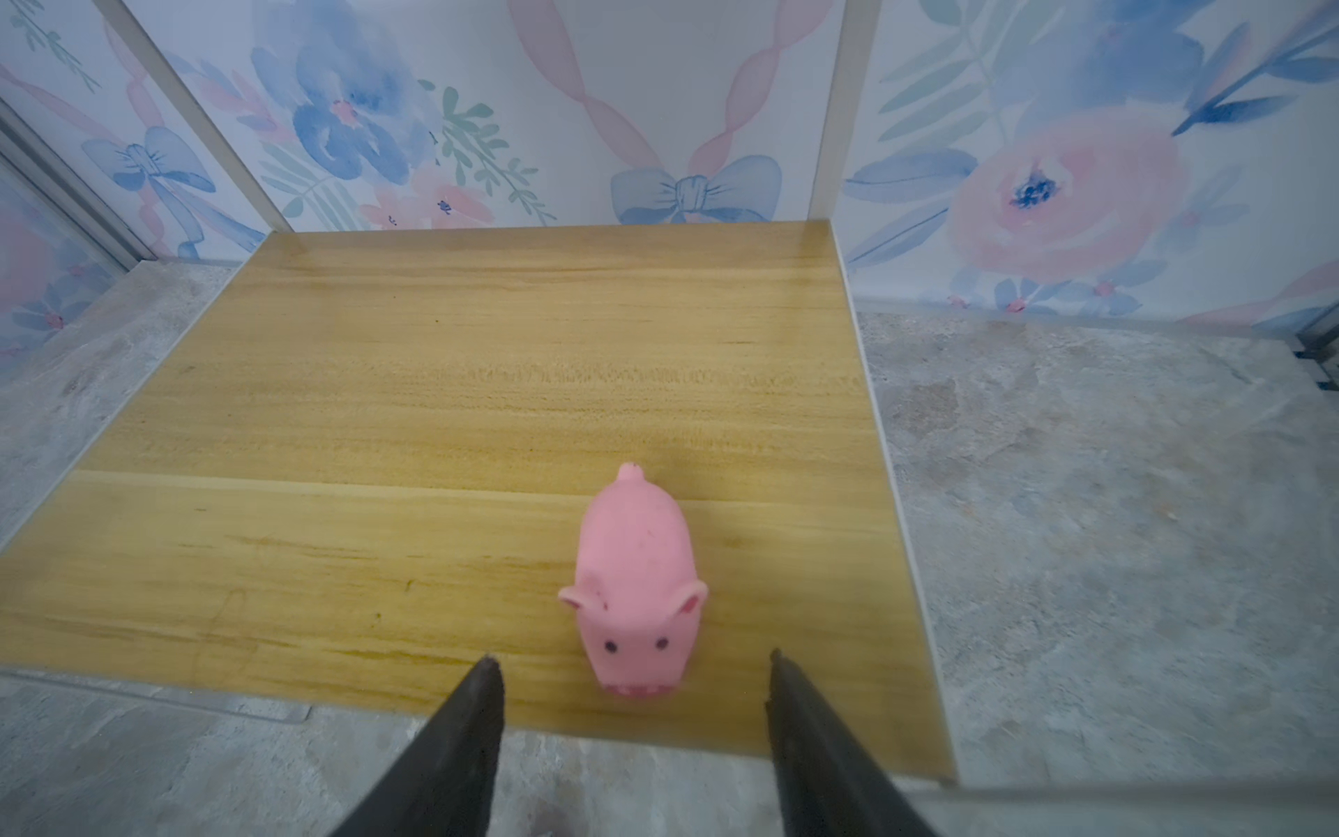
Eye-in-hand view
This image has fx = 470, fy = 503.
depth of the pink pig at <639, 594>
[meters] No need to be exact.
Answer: It's roughly 0.10 m from the lens.
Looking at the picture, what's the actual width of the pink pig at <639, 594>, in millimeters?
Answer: Around 31 mm across.
